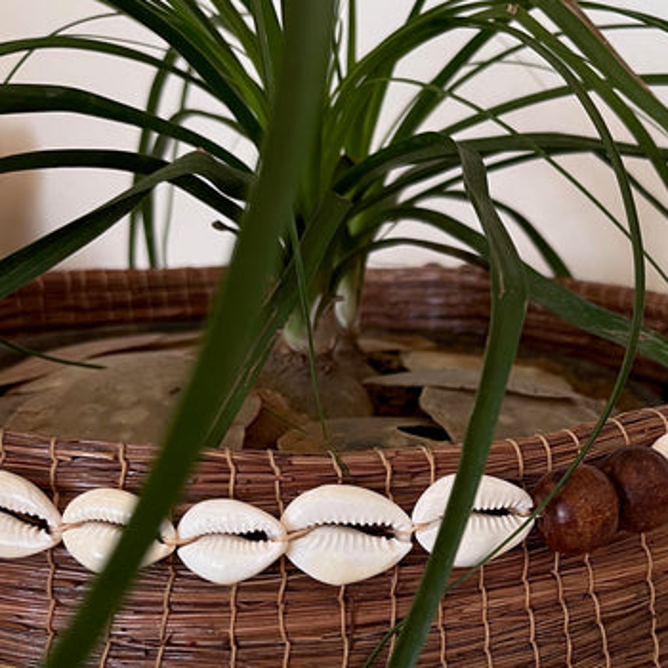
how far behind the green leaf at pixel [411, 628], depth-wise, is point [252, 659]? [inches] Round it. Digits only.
2
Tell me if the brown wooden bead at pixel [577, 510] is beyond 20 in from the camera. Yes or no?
No.
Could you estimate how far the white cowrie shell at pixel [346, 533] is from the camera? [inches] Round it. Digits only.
12
